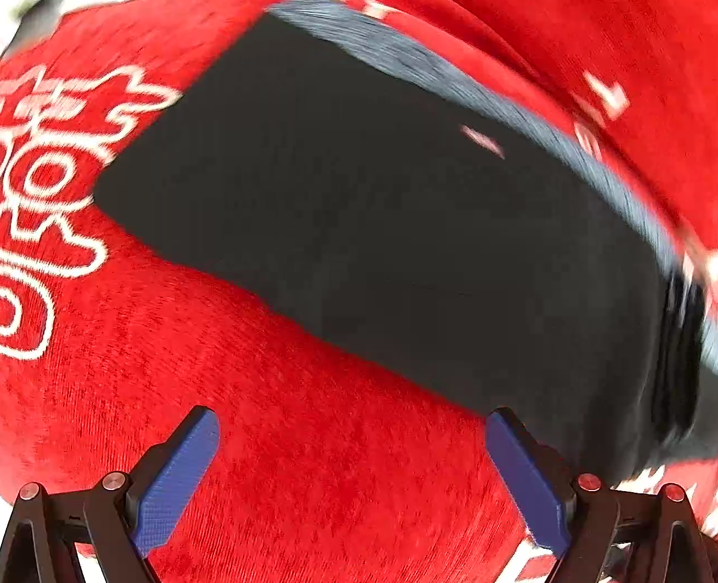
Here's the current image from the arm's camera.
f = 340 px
pixel <331, 550> distance to camera (millimetres)	133
pixel <615, 244> distance to camera (millimetres)	197
pixel <462, 449> distance to camera (millimetres)	157
pixel <370, 91> distance to camera (millimetres)	191
pixel <516, 519> distance to camera (millimetres)	150
pixel <468, 199> distance to camera (millimetres)	183
pixel <345, 384> range from camera (millimetres)	157
Euclidean distance pixel <615, 244> to pixel <468, 199> (millimetres)	128
